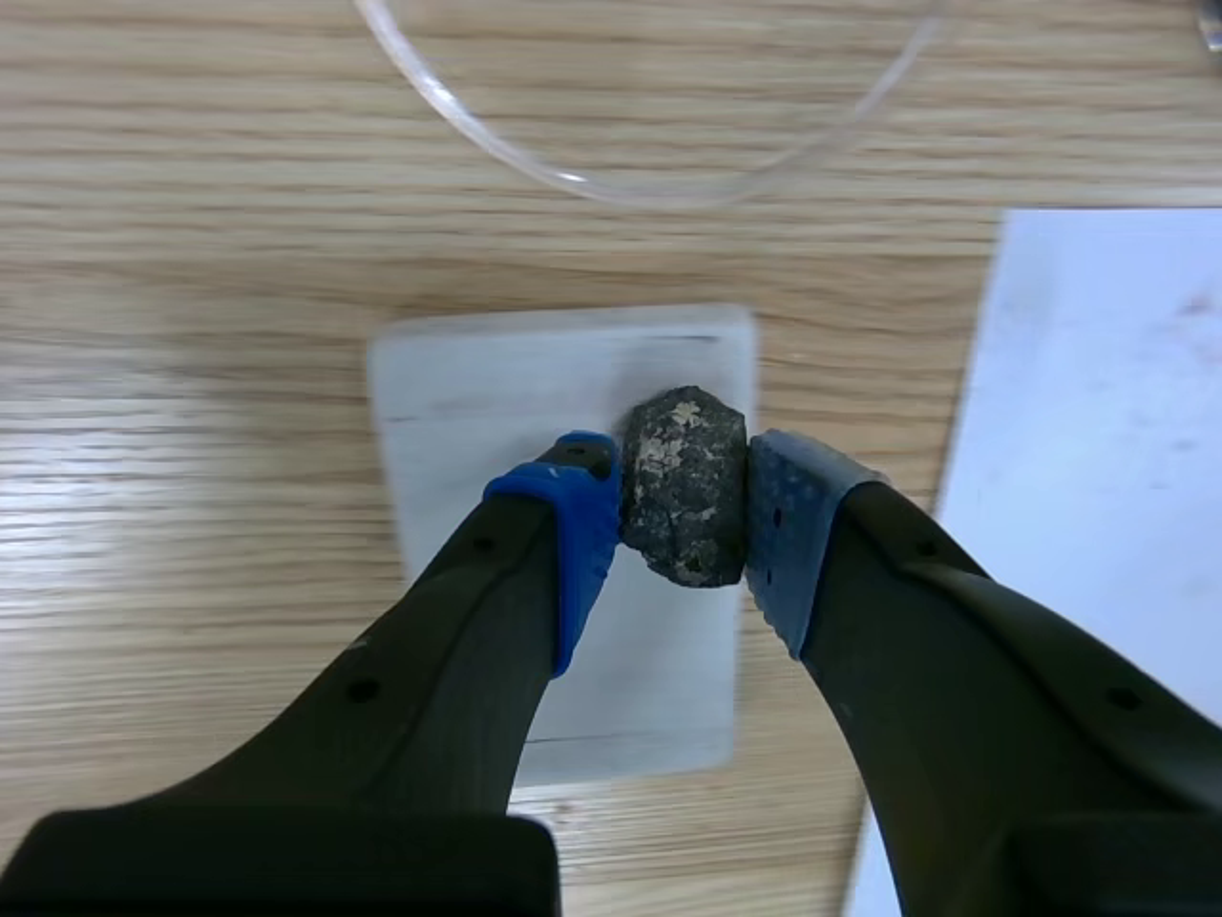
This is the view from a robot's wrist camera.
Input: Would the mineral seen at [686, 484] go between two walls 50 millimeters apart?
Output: yes
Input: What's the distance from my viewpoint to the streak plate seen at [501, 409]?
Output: Looks like 11.7 centimeters.
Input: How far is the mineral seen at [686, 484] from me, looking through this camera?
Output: It's roughly 12.8 centimeters from the lens.
